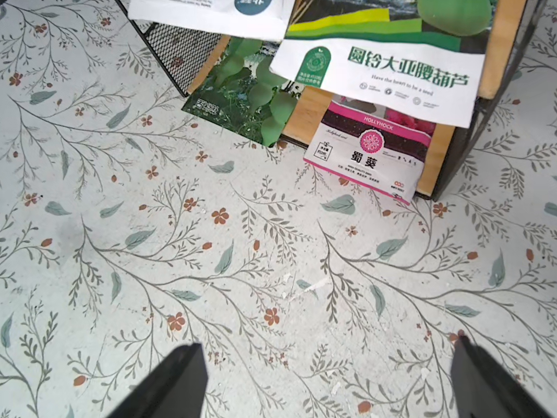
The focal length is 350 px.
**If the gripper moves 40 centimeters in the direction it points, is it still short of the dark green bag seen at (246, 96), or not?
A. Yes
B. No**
B. No

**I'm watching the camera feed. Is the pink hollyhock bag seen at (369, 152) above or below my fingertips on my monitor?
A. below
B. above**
B. above

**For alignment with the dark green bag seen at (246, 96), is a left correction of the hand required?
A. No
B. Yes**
B. Yes

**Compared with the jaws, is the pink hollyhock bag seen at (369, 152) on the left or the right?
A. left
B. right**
B. right

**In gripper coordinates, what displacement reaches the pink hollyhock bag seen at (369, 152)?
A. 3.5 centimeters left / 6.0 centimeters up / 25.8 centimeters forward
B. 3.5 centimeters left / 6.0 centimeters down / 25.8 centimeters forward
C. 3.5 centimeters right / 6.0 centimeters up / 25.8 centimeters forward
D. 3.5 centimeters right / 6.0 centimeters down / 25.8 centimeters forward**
D. 3.5 centimeters right / 6.0 centimeters down / 25.8 centimeters forward

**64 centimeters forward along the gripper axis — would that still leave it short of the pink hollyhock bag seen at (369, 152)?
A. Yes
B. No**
B. No

